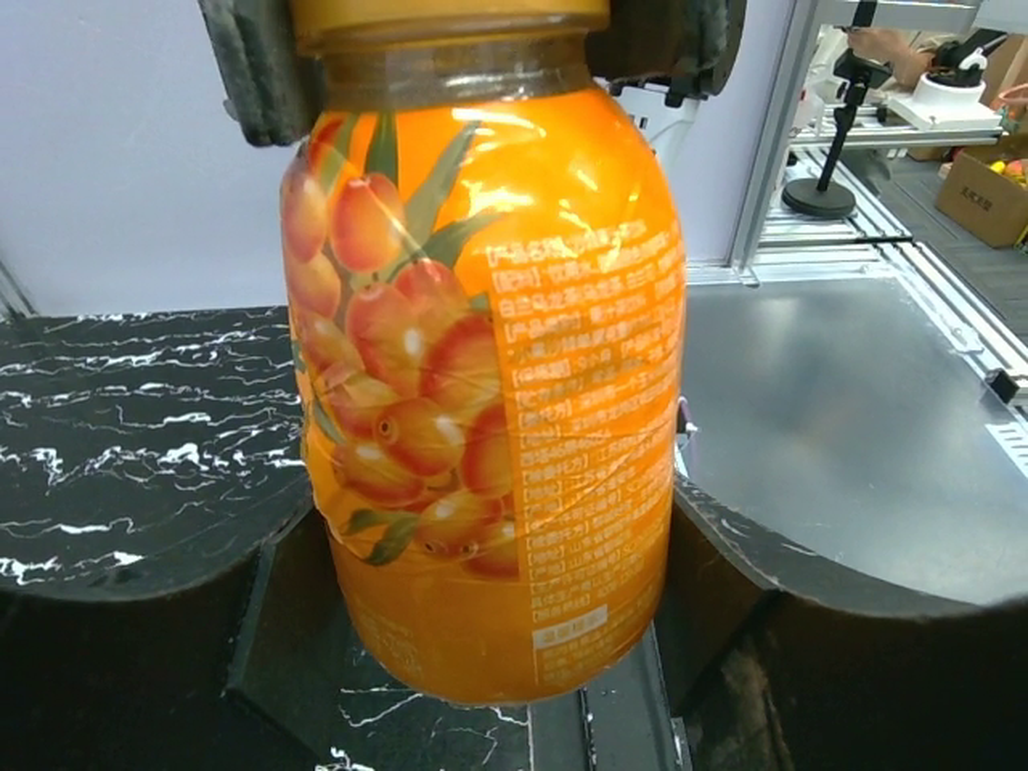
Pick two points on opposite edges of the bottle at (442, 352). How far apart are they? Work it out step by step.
Real span ≈ 5.4 cm
Opposite edges: (294, 352), (680, 352)
Span in the image = 680 - 294 = 386 px
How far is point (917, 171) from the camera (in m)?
3.01
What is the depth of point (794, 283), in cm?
86.9
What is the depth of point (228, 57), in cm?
6.6
